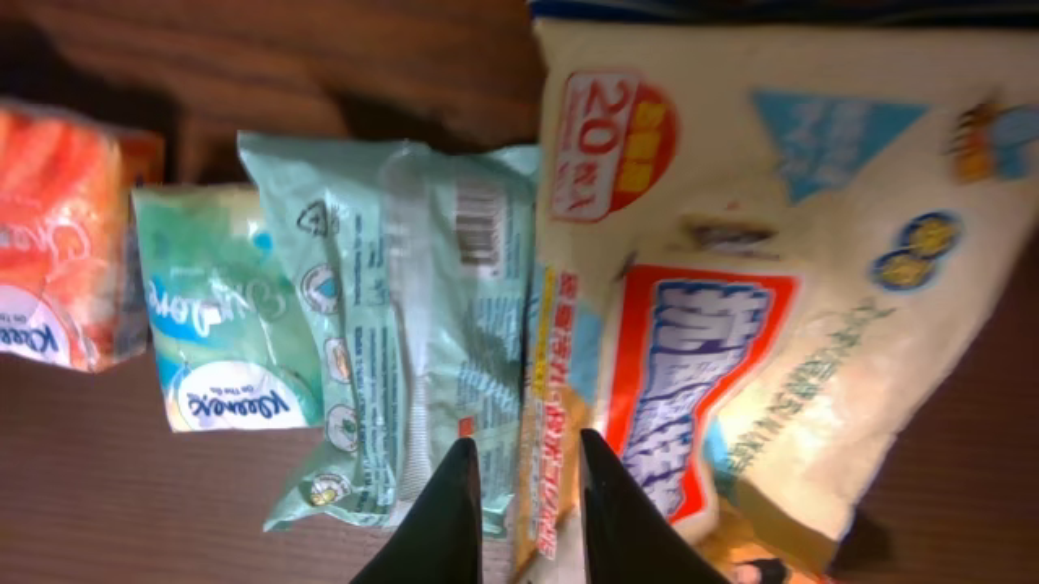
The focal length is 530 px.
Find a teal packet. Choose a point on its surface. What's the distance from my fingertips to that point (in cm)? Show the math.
Where the fingertips would meet: pixel (513, 483), depth ≈ 9.5 cm
Teal packet: pixel (401, 219), depth ≈ 13.4 cm
Ahead = object depth - fingertip depth = 13.4 - 9.5 = 3.9 cm
Right of the fingertips ≈ -2.8 cm
Down from the fingertips ≈ -5.3 cm
Distance = sqrt(ahead^2 + right^2 + down^2) = sqrt(3.9^2 + (-2.8)^2 + (-5.3)^2) = 7.2 cm
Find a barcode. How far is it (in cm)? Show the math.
Pixel: (481, 200)
Edge pixels: (476, 272), (481, 182)
Size in the image = sqrt((481 - 476)^2 + (272 - 182)^2) = 90 px
True size ≈ 2.6 cm
Depth = focal length * true size / size in the image = 530 * 2.6 / 90 = 15.3 cm
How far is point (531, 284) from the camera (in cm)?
15.9
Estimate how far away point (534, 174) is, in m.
0.162
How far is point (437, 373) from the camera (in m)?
0.141
